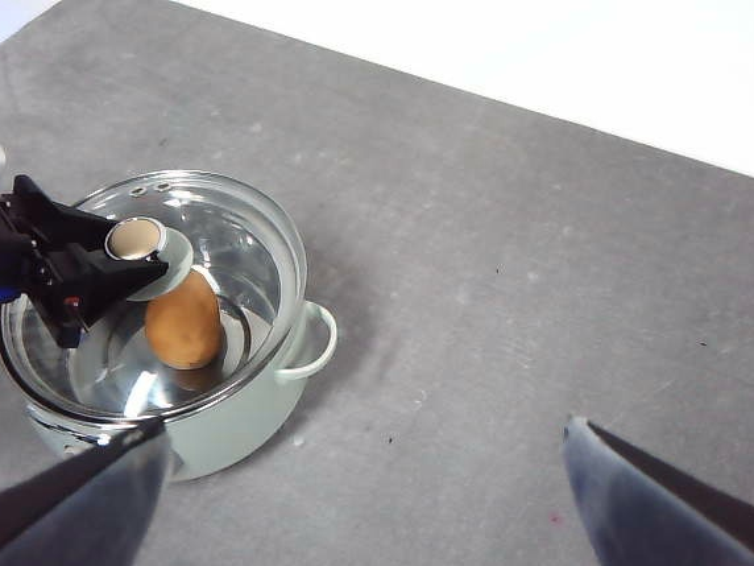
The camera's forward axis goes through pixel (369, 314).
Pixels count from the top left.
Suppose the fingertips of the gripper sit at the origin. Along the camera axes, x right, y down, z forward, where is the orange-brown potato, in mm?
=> (-155, -24, 363)
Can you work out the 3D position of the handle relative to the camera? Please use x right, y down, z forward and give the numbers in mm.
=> (-45, -3, 495)
